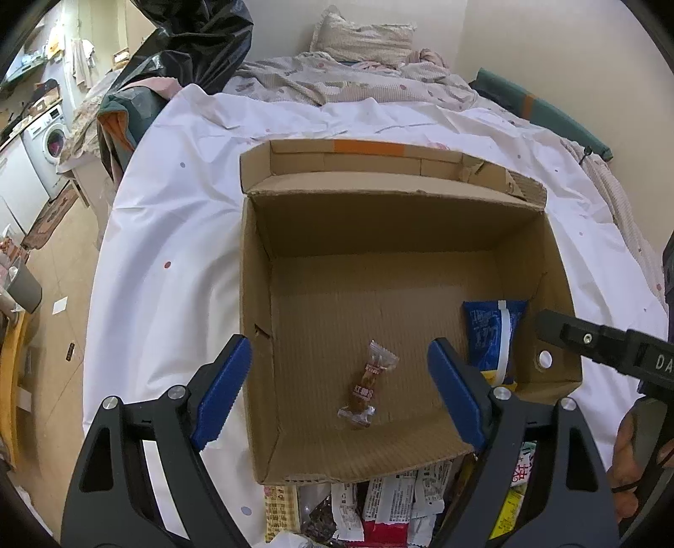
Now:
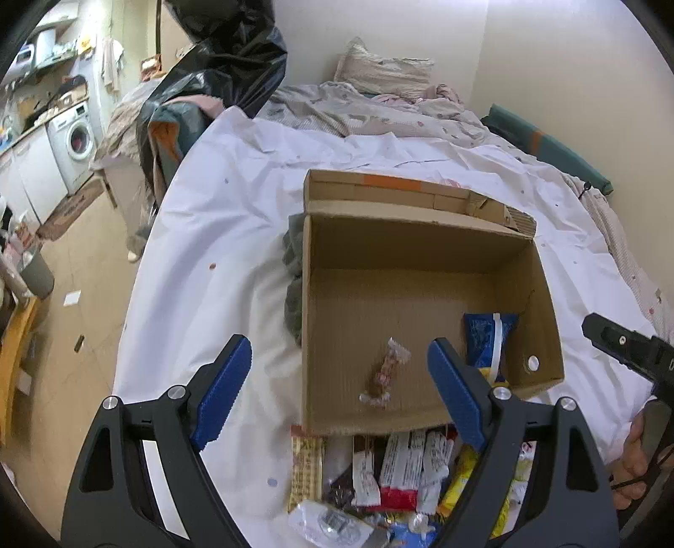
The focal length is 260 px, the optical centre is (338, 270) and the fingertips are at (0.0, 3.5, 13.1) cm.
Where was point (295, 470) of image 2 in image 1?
[268, 501]
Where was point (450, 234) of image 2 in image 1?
[440, 206]
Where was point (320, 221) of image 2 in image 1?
[263, 201]
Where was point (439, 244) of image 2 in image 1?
[428, 219]
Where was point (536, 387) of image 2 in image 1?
[551, 393]
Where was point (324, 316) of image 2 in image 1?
[289, 317]
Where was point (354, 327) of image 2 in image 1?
[326, 328]
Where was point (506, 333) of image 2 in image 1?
[515, 325]
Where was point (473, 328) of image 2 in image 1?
[475, 321]
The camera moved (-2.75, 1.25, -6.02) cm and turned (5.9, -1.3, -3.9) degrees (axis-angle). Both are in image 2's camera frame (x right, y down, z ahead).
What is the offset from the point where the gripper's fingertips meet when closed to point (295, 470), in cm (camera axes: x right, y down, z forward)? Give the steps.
Same point in image 1: (268, 501)
Lens distortion: too large to triangulate
Estimated depth ≈ 18.4 cm
Right of the camera ≈ -3.9 cm
Down from the camera ≈ 18.3 cm
From the fingertips = (right, down, depth) − fingertips = (-3.9, 18.3, 18.4) − (0.0, 3.5, 13.1) = (-3.9, 14.8, 5.3) cm
Between the fingers? no
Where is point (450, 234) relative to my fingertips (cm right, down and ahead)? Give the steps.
Same point in image 1: (440, 206)
Lens distortion: small
With the camera's turn undone = (440, 206) rotated by (-5.9, 1.3, 3.9) degrees = (448, 240)
Shift in y = 240 − 234 = 6 px, too small to triangulate
Estimated depth ≈ 25.5 cm
Right of the camera ≈ 11.8 cm
Down from the camera ≈ -3.8 cm
From the fingertips = (right, down, depth) − fingertips = (11.8, -3.8, 25.5) − (0.0, 3.5, 13.1) = (11.8, -7.3, 12.4) cm
Between the fingers? no
